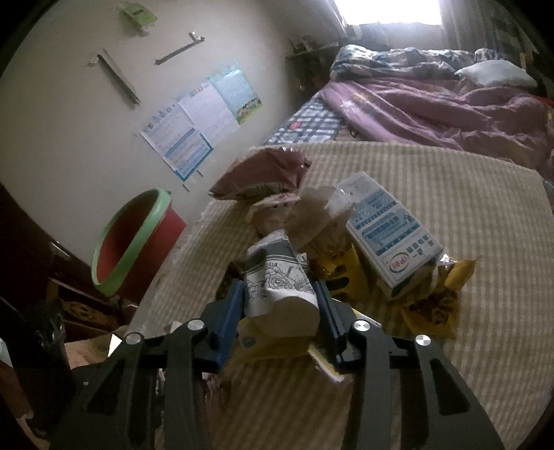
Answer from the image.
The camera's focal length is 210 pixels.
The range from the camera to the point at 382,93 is 862 millimeters.
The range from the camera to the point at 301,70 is 2158 millimeters.
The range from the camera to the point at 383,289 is 140 millimeters.
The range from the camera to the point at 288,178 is 239 millimeters.
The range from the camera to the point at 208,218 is 317 millimeters.
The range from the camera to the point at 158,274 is 295 millimeters.
